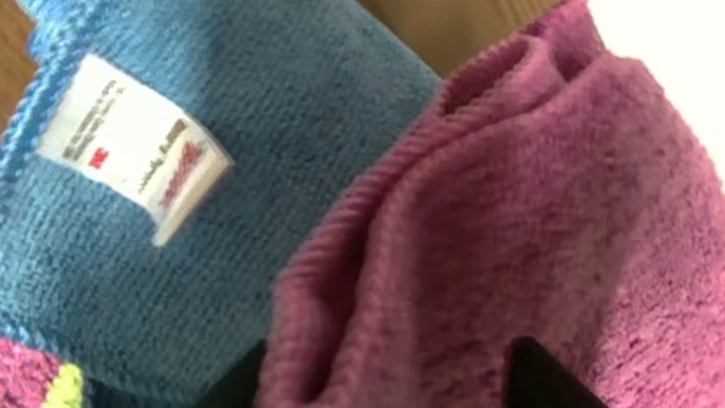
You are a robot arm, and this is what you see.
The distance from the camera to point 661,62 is 32.4 centimetres.
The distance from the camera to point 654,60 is 32.5 centimetres.
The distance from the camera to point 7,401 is 12.8 centimetres.
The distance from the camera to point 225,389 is 8.1 centimetres.
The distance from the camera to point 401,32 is 23.6 centimetres.
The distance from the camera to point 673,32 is 30.9 centimetres.
